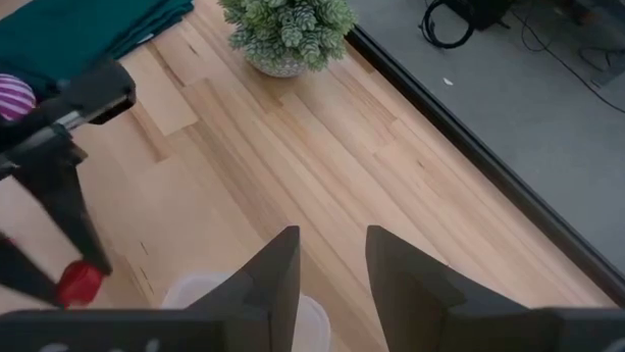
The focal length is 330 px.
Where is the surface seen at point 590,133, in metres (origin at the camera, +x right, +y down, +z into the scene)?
(1.573, -0.242, 1.886)

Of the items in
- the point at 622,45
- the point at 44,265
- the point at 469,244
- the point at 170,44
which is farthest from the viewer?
the point at 622,45

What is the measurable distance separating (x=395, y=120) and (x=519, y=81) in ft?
6.410

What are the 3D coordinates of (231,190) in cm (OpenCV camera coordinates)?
(-8.2, 1.5, 33.8)

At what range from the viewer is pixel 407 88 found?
45.5cm

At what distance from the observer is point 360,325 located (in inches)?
11.92

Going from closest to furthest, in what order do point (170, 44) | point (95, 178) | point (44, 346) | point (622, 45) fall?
point (44, 346), point (95, 178), point (170, 44), point (622, 45)

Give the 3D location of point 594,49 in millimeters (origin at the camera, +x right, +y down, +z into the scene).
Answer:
(1932, -865, 2293)

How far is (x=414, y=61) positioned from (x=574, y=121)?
3.223 feet

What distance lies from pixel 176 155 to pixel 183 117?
50 mm

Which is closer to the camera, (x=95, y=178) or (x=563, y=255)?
(x=95, y=178)

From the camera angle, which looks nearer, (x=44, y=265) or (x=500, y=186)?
(x=44, y=265)

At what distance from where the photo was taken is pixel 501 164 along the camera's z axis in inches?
16.51

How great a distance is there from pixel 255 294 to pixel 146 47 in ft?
1.417

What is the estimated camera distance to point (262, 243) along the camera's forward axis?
319 millimetres

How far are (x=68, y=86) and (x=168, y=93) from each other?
216 mm

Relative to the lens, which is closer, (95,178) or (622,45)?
(95,178)

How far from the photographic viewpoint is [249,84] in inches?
16.17

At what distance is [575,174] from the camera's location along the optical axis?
67.16 inches

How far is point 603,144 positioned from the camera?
1.862 m

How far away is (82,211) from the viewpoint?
0.184m

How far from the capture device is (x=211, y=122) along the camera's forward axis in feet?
1.220

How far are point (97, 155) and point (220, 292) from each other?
0.329 metres
